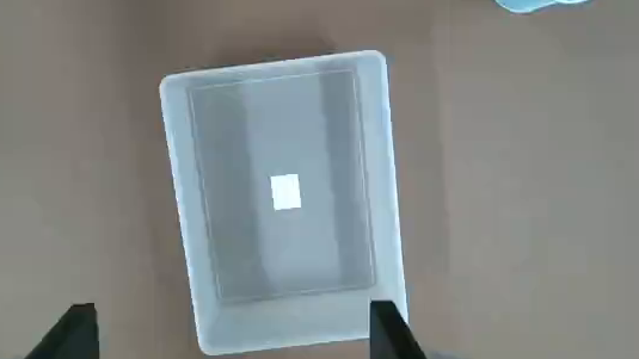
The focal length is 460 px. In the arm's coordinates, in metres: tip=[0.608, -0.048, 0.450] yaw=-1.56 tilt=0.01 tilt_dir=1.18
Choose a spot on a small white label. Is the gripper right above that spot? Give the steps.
Small white label: pixel (287, 197)
Spot straight below the gripper: (262, 147)
Gap right in the image ≈ 0.032 m
Gap up in the image ≈ -0.065 m
Image right, in the arm's axes = (cos(yaw), sin(yaw)) = (cos(-1.56), sin(-1.56)) = (0.011, -1.000)
Image up, in the arm's axes = (-sin(yaw), cos(yaw)) = (1.000, 0.011)
Move = gap right * image right + gap up * image up = 0.032 * (0.011, -1.000) + (-0.065) * (1.000, 0.011) = (-0.065, -0.033) m
Goal = tip + move = (0.608, -0.048) + (-0.065, -0.033) = (0.543, -0.081) m
Distance to move = sqrt((-0.065)^2 + (-0.033)^2) = 0.073 m
Lined up (within 0.02 m)? 0.073 >= 0.02, so no
